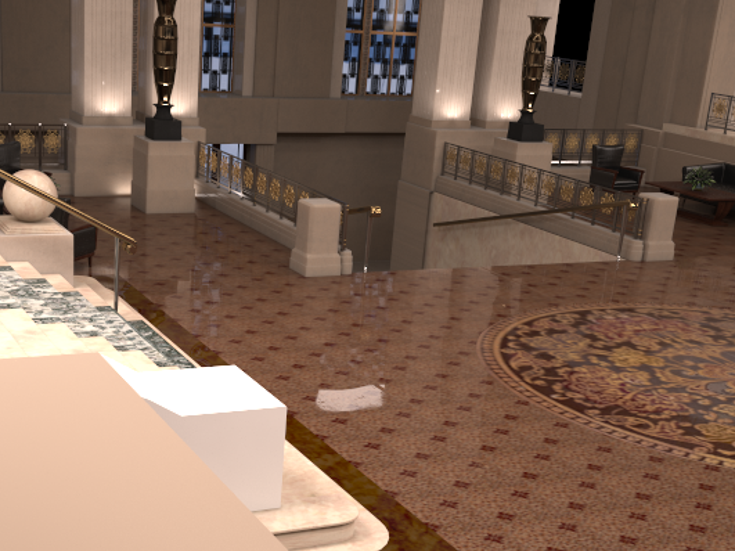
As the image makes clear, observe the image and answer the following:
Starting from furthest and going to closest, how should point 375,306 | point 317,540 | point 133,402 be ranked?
point 375,306
point 317,540
point 133,402

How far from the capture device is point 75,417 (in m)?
6.30

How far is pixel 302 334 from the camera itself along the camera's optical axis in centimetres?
1165

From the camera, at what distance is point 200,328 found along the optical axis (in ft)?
37.9

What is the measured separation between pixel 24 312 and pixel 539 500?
386 cm

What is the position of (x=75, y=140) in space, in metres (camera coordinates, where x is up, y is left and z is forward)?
(1.90, 4.15, 17.49)

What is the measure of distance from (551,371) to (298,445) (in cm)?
320

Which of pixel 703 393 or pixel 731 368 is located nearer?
pixel 703 393

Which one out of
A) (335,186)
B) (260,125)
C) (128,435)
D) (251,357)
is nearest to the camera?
(128,435)

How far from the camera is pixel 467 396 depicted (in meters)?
10.2

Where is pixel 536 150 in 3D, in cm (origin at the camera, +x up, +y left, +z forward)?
(190, -260, 1955)

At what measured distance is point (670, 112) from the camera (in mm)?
22658

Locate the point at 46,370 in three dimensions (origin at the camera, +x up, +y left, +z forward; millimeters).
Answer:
(-545, 1872, 7011)

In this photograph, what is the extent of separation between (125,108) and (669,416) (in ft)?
34.2

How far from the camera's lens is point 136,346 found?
9.32 metres

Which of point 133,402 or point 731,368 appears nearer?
point 133,402

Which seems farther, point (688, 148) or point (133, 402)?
point (688, 148)

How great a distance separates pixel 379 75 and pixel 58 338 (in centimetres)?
2029

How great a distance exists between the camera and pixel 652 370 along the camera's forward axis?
37.6 feet

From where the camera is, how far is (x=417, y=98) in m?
20.8

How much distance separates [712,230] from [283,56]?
426 inches

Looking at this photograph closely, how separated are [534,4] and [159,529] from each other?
16986mm

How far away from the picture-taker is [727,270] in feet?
52.6
